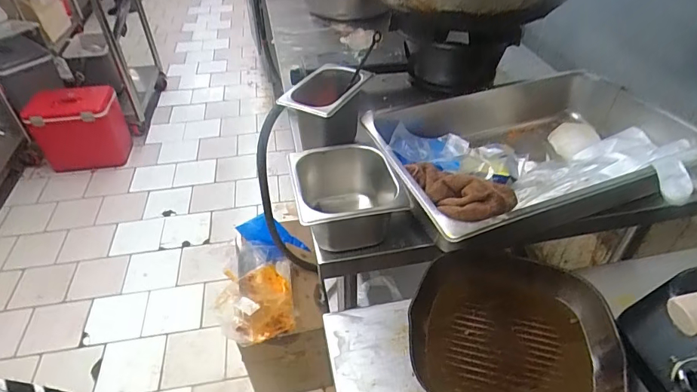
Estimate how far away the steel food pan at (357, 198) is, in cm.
71.3
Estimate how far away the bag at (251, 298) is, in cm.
123.0
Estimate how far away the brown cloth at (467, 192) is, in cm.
65.9
